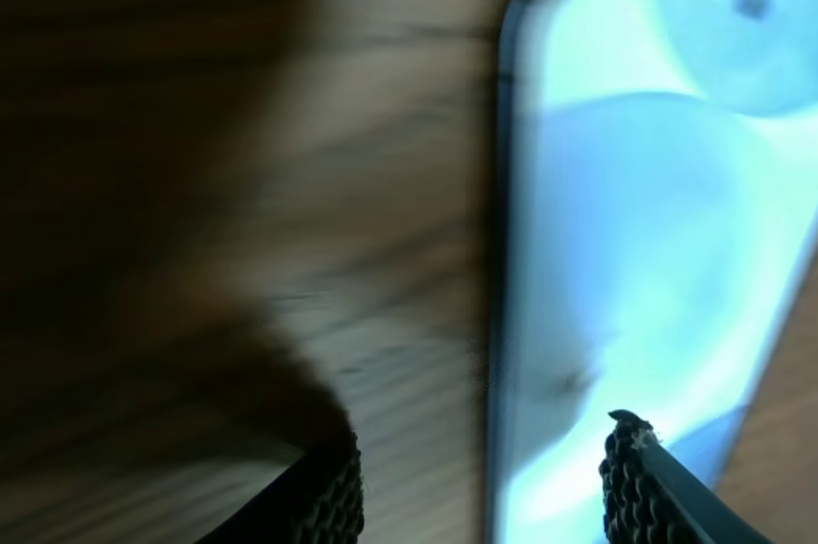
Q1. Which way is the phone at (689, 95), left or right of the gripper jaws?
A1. Right

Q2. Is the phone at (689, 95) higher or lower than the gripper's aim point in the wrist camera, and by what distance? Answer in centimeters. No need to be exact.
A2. Up: 6 centimetres

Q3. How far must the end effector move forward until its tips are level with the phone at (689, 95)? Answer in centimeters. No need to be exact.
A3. 1 centimetre

